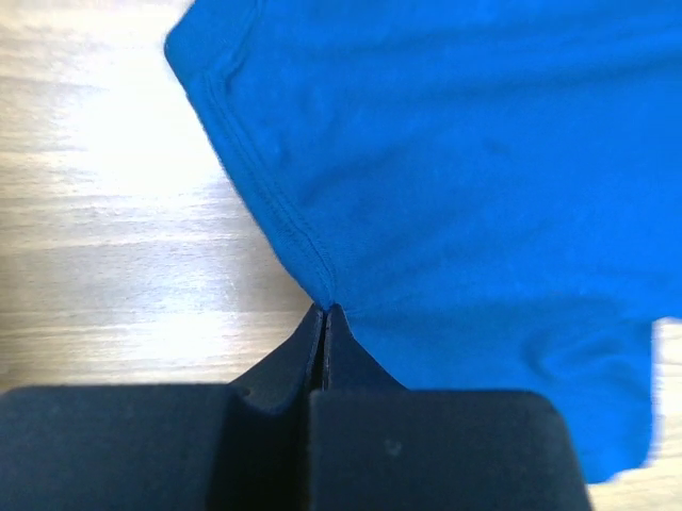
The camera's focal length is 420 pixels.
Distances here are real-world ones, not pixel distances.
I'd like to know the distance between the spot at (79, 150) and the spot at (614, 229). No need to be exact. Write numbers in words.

twenty-six centimetres

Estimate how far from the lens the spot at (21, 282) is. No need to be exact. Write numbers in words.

nineteen centimetres

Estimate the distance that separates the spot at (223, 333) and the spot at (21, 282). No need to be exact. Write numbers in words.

nine centimetres

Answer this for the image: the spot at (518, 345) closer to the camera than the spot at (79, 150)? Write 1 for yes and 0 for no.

0

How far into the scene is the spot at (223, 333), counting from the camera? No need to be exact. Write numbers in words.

twenty-one centimetres

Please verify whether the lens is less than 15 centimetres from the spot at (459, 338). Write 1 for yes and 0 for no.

0

